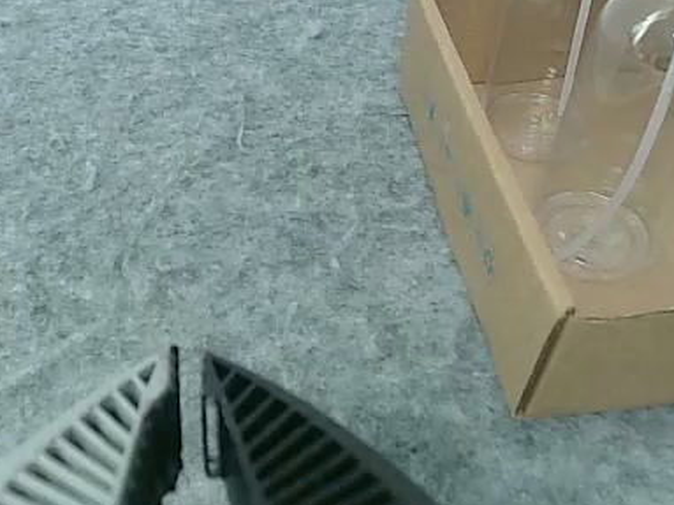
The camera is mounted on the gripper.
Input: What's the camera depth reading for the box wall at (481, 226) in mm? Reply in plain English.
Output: Measured from the camera, the box wall at (481, 226) is 240 mm away.
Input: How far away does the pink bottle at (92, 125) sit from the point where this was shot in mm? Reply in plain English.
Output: I'd need a view that shows the pink bottle, and this one doesn't.
